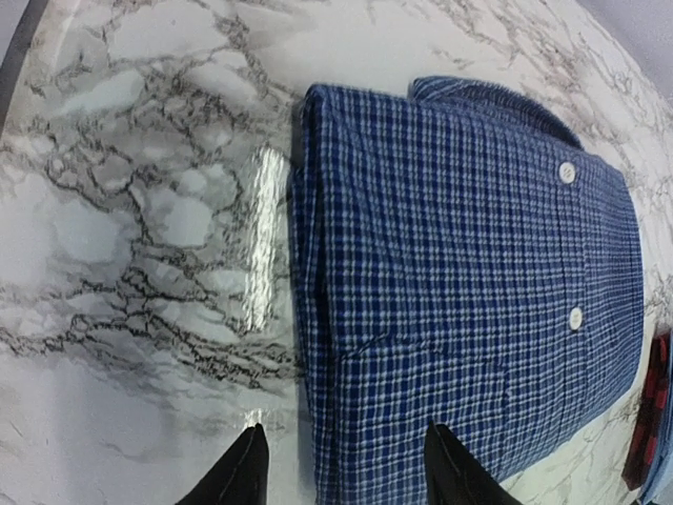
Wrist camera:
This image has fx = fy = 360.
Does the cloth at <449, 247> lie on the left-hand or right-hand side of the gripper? right
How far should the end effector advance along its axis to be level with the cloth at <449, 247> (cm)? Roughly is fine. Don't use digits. eight centimetres
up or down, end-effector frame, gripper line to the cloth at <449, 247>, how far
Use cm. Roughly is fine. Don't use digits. up by three centimetres
